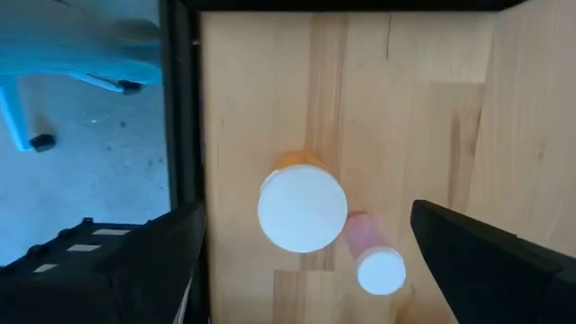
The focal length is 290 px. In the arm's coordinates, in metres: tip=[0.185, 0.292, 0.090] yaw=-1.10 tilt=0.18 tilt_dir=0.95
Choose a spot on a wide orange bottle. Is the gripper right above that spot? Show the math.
Wide orange bottle: pixel (303, 209)
Spot straight below the gripper: (316, 183)
Gap right in the picture: about -0.007 m
Gap up in the picture: about -0.013 m
Picture right, in the arm's axes = (cos(yaw), sin(yaw)) = (cos(-1.10), sin(-1.10)) = (0.454, -0.891)
Picture up, in the arm's axes = (-sin(yaw), cos(yaw)) = (0.891, 0.454)
Move = gap right * picture right + gap up * picture up = -0.007 * (0.454, -0.891) + (-0.013) * (0.891, 0.454) = (-0.015, 0.000) m
Target = tip + move = (0.185, 0.292) + (-0.015, 0.000) = (0.170, 0.292) m
Distance to move = sqrt((-0.015)^2 + 0.000^2) = 0.015 m
Lined up (within 0.02 m)? 0.015 < 0.02, so yes
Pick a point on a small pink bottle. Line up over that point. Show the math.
Small pink bottle: pixel (378, 265)
Spot straight below the gripper: (316, 183)
Gap right in the picture: about 0.034 m
Gap up in the picture: about -0.046 m
Picture right, in the arm's axes = (cos(yaw), sin(yaw)) = (cos(-1.10), sin(-1.10)) = (0.454, -0.891)
Picture up, in the arm's axes = (-sin(yaw), cos(yaw)) = (0.891, 0.454)
Move = gap right * picture right + gap up * picture up = 0.034 * (0.454, -0.891) + (-0.046) * (0.891, 0.454) = (-0.026, -0.051) m
Target = tip + move = (0.185, 0.292) + (-0.026, -0.051) = (0.159, 0.241) m
Distance to move = sqrt((-0.026)^2 + (-0.051)^2) = 0.057 m
Lined up before the move (within 0.02 m)? 0.057 >= 0.02, so no
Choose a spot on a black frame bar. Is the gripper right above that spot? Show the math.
Black frame bar: pixel (184, 117)
Spot straight below the gripper: (316, 183)
Gap right in the picture: about -0.093 m
Gap up in the picture: about 0.028 m
Picture right, in the arm's axes = (cos(yaw), sin(yaw)) = (cos(-1.10), sin(-1.10)) = (0.454, -0.891)
Picture up, in the arm's axes = (-sin(yaw), cos(yaw)) = (0.891, 0.454)
Move = gap right * picture right + gap up * picture up = -0.093 * (0.454, -0.891) + 0.028 * (0.891, 0.454) = (-0.017, 0.096) m
Target = tip + move = (0.185, 0.292) + (-0.017, 0.096) = (0.168, 0.388) m
Distance to move = sqrt((-0.017)^2 + 0.096^2) = 0.097 m
Lined up (within 0.02 m)? 0.097 >= 0.02, so no
